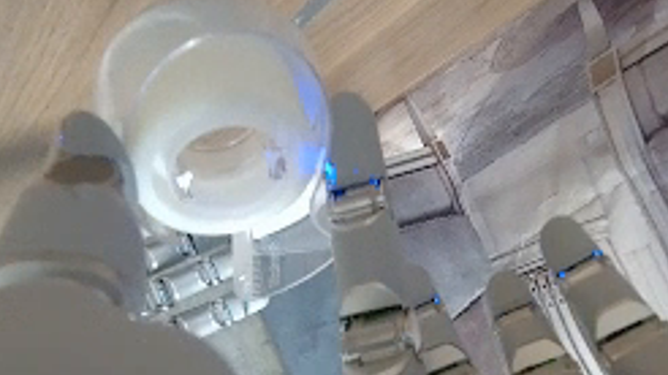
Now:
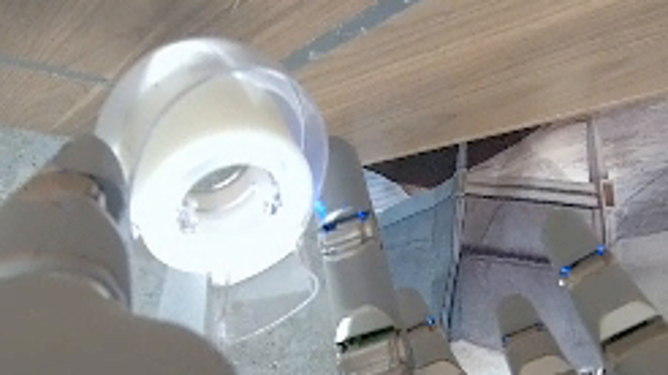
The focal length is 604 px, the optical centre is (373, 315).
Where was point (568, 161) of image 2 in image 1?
[402, 136]
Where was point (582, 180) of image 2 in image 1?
[418, 147]
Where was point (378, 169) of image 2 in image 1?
hidden
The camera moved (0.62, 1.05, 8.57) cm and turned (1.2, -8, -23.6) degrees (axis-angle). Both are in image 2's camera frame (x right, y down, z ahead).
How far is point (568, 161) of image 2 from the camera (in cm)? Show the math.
Same point in image 1: (402, 136)
Lens distortion: small, but non-square pixels can throw off triangulation
Depth by eye: about 53.9 cm
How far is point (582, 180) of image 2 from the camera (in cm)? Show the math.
Same point in image 1: (418, 147)
Lens distortion: small, but non-square pixels can throw off triangulation
Depth by eye: about 53.4 cm
